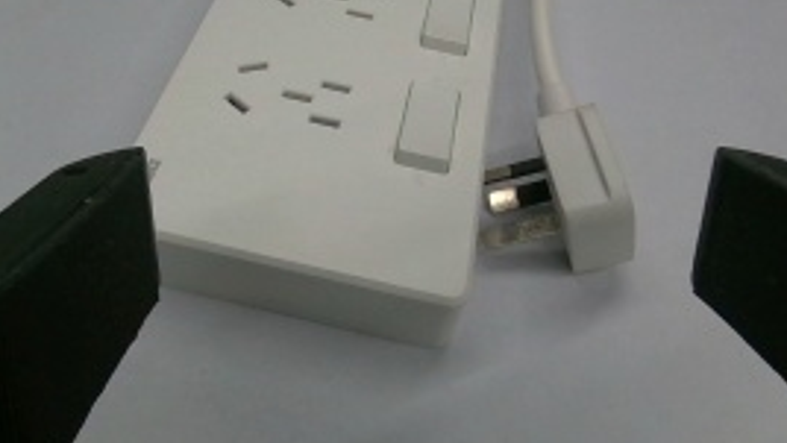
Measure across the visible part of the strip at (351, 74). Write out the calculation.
Actual size ≈ 8.4 cm
Edges: (187, 55), (490, 91)
Size in pixels = √((490 - 187)² + (91 - 55)²) = 305 px
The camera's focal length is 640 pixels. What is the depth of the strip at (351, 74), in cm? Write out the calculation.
Depth = focal length · actual size / size in pixels = 640 · 8.4 / 305 = 17.6 cm
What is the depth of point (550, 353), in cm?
16.0
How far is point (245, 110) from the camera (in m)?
0.164
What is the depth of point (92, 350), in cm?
7.9
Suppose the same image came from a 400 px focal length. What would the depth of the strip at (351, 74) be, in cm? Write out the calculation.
Depth = focal length · actual size / size in pixels = 400 · 8.4 / 305 = 11.0 cm
